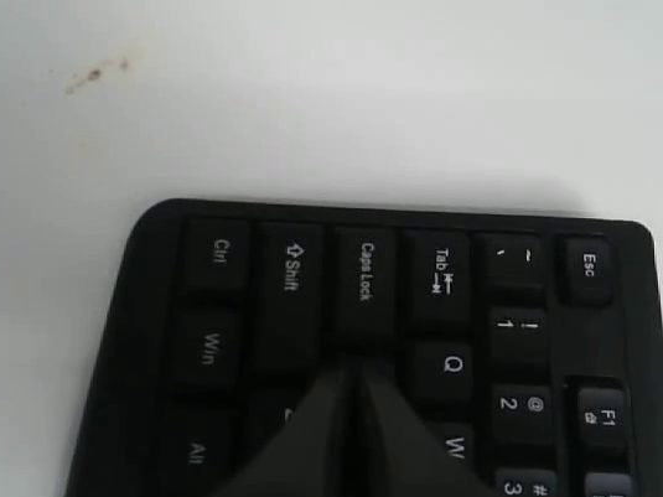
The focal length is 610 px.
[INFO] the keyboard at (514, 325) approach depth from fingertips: 1.4 in
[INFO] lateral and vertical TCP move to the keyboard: 1.6 in to the right / 0.3 in up
